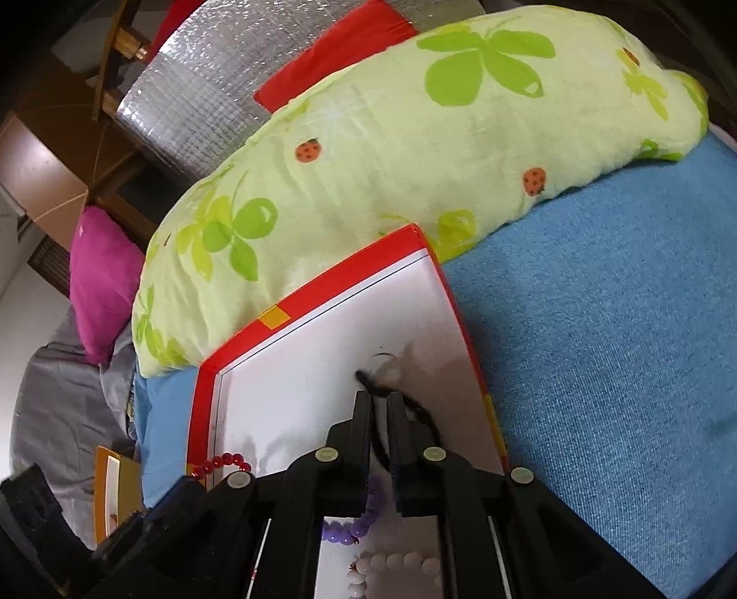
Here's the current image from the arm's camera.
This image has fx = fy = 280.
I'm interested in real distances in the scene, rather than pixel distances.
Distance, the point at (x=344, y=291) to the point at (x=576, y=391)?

Approx. 16.7 cm

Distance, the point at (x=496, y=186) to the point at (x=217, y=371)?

Approx. 31.4 cm

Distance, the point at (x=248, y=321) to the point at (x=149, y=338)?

Approx. 17.8 cm

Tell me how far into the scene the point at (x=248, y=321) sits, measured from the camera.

Approx. 24.5 cm

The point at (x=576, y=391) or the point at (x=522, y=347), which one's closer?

The point at (x=576, y=391)

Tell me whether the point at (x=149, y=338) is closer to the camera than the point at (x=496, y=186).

Nope

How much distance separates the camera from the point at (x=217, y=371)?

Approx. 28.0 cm

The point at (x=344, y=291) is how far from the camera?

Approx. 21.1 cm

